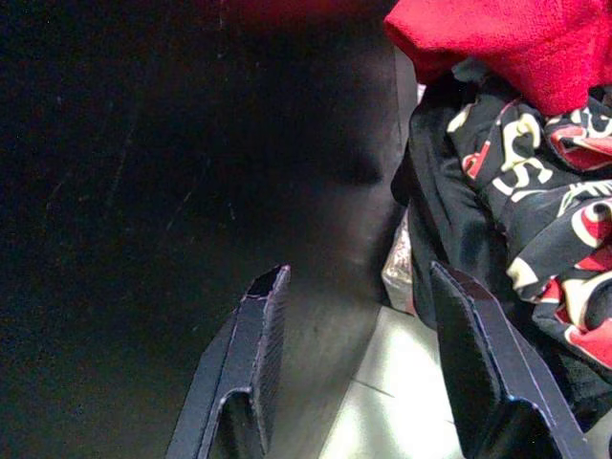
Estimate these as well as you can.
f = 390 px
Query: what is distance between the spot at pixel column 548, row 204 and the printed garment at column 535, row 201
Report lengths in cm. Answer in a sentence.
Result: The direct distance between the spot at pixel column 548, row 204 and the printed garment at column 535, row 201 works out to 0.7 cm.
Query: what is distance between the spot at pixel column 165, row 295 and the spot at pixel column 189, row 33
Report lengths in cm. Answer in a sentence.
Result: The direct distance between the spot at pixel column 165, row 295 and the spot at pixel column 189, row 33 works out to 10.4 cm.
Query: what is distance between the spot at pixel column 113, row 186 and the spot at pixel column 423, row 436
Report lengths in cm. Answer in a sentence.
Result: The direct distance between the spot at pixel column 113, row 186 and the spot at pixel column 423, row 436 works out to 68.6 cm.
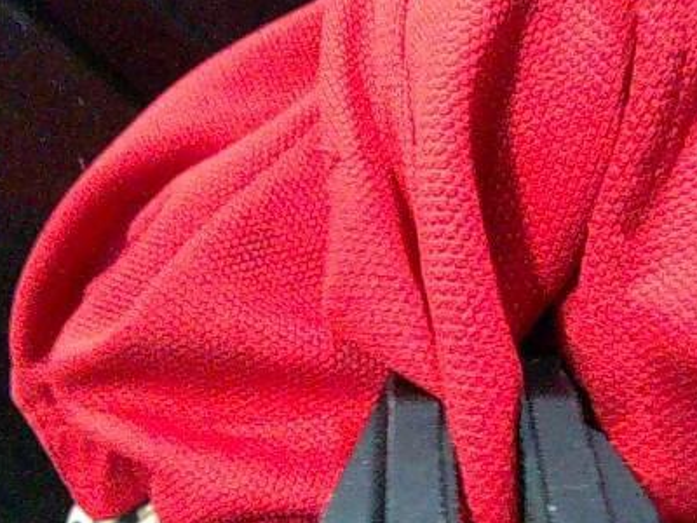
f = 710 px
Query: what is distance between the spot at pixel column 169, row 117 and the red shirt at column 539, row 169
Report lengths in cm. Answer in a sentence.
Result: The direct distance between the spot at pixel column 169, row 117 and the red shirt at column 539, row 169 works out to 7.5 cm.
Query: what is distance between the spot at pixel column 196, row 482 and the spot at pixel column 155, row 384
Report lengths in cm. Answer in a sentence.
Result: The direct distance between the spot at pixel column 196, row 482 and the spot at pixel column 155, row 384 works out to 1.7 cm.
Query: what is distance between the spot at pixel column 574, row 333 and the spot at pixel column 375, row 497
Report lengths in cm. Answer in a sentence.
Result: The direct distance between the spot at pixel column 574, row 333 and the spot at pixel column 375, row 497 works out to 3.1 cm.
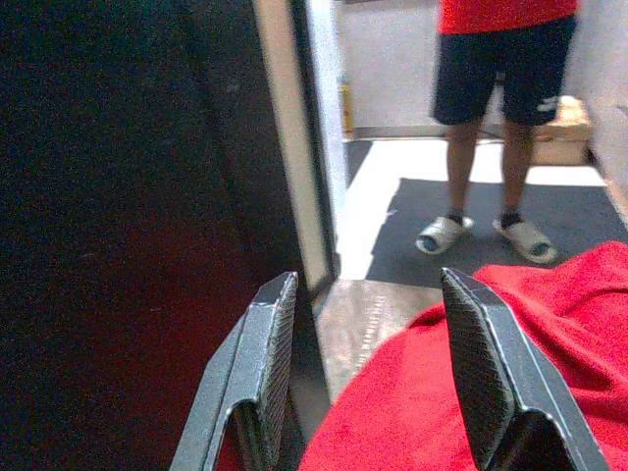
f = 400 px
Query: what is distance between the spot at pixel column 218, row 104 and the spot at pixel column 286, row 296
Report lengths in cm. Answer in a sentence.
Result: The direct distance between the spot at pixel column 218, row 104 and the spot at pixel column 286, row 296 works out to 21.4 cm.
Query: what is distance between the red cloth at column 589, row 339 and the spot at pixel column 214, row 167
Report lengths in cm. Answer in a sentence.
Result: The direct distance between the red cloth at column 589, row 339 and the spot at pixel column 214, row 167 works out to 28.7 cm.
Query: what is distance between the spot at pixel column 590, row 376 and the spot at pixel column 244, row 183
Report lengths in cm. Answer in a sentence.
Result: The direct distance between the spot at pixel column 590, row 376 and the spot at pixel column 244, row 183 works out to 27.6 cm.
